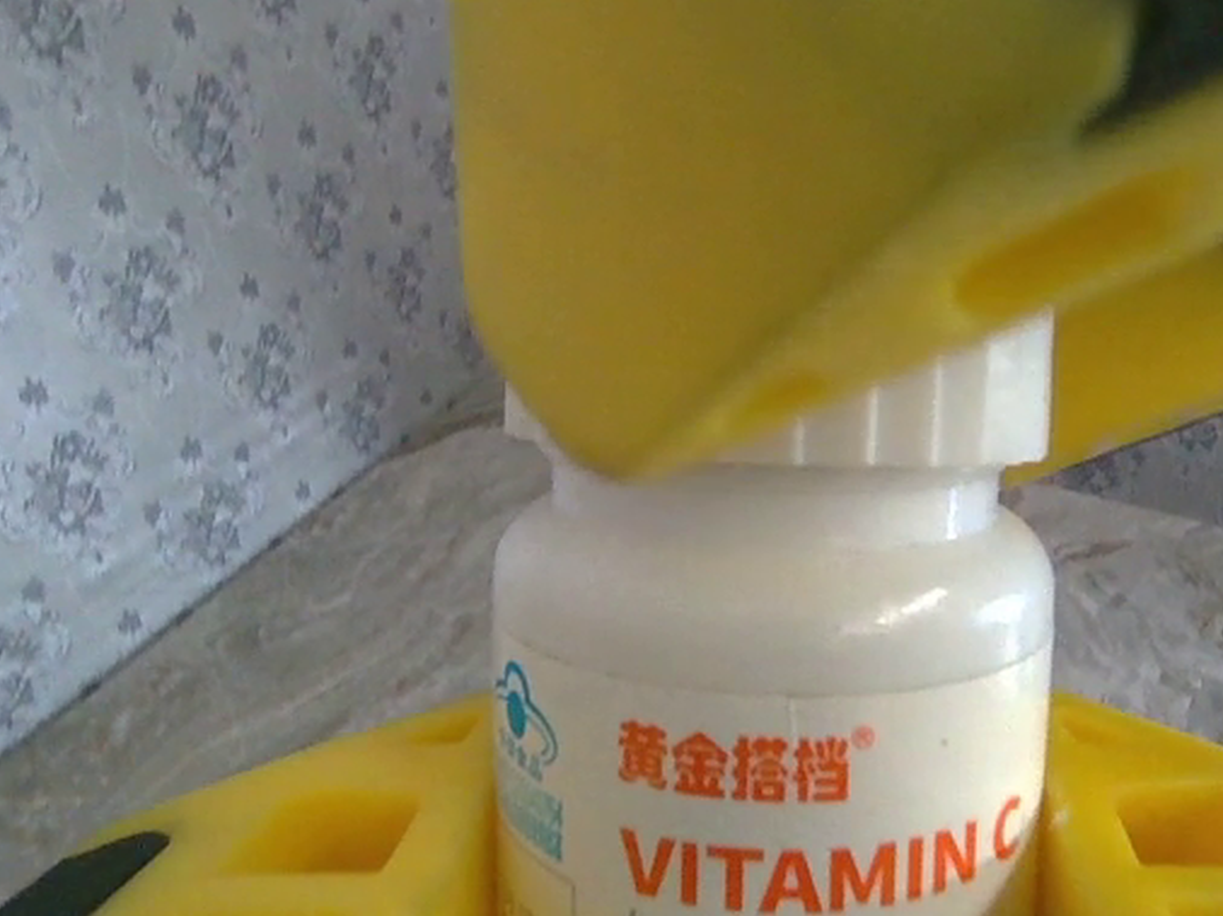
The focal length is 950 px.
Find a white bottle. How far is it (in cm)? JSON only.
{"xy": [774, 656], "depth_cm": 5.6}
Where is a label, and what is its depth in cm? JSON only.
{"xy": [682, 825], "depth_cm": 5.8}
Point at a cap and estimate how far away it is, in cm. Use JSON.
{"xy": [972, 409], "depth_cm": 6.0}
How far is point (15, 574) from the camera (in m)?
0.402
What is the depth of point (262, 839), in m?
0.067
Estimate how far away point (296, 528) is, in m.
0.547
